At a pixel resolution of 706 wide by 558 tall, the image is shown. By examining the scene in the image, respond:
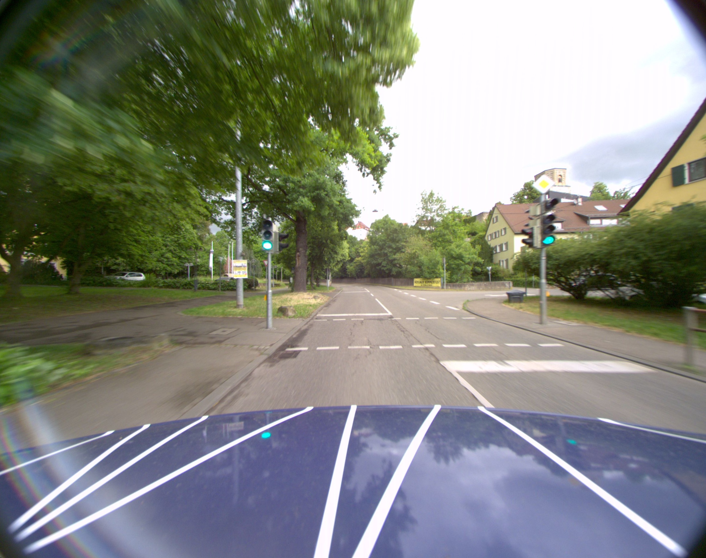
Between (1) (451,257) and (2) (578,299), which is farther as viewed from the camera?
(1) (451,257)

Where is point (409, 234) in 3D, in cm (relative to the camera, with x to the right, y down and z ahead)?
(950, -811, 4306)

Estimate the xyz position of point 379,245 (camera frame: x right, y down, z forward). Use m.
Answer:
(4.36, -6.35, 42.83)

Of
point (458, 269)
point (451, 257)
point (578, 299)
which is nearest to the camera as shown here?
point (578, 299)

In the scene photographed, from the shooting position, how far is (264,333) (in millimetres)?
7352

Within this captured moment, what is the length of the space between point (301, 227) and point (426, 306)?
10182 mm

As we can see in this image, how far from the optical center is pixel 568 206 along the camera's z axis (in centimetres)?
4092

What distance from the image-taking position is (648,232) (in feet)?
27.4

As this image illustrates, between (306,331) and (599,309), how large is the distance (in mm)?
12597

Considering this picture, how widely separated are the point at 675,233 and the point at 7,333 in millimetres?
19234

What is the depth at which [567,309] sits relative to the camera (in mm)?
10775

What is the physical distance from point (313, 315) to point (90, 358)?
7.36m

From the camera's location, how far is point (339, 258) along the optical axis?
27.0m

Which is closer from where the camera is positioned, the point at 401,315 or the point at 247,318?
the point at 247,318

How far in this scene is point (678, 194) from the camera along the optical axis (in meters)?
16.8

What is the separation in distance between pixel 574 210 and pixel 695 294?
4135 centimetres

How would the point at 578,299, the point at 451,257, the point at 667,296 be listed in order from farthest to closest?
the point at 451,257 > the point at 578,299 > the point at 667,296

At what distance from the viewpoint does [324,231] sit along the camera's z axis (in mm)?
25307

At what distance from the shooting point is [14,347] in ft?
18.8

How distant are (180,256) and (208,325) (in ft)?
154

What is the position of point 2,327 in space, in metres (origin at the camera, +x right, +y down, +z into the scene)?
(-10.81, 1.41, 7.62)

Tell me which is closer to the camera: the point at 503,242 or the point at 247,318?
the point at 247,318

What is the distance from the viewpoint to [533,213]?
25.1 ft
